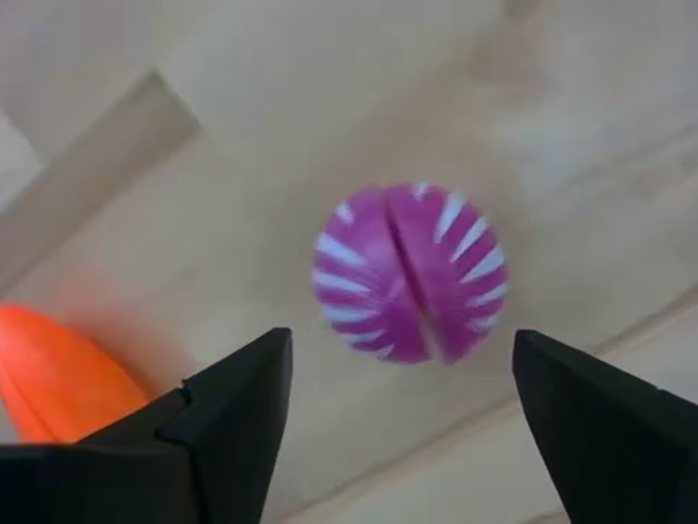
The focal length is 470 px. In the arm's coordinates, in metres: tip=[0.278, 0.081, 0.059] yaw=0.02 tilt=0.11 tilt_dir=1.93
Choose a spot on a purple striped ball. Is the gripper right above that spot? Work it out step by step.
Purple striped ball: at (407, 262)
Going straight down, the gripper lands at: (401, 312)
Gap right in the image ~ 0.002 m
Gap up in the image ~ 0.014 m
Image right, in the arm's axes = (cos(yaw), sin(yaw)) = (cos(0.02), sin(0.02)) = (1.000, 0.020)
Image up, in the arm's axes = (-sin(yaw), cos(yaw)) = (-0.020, 1.000)
Move = gap right * image right + gap up * image up = 0.002 * (1.000, 0.020) + 0.014 * (-0.020, 1.000) = (0.002, 0.014) m
Target = tip + move = (0.278, 0.081) + (0.002, 0.014) = (0.280, 0.095) m
Distance to move = sqrt(0.002**2 + 0.014**2) = 0.014 m
Lined up (within 0.02 m)? 0.014 < 0.02, so yes
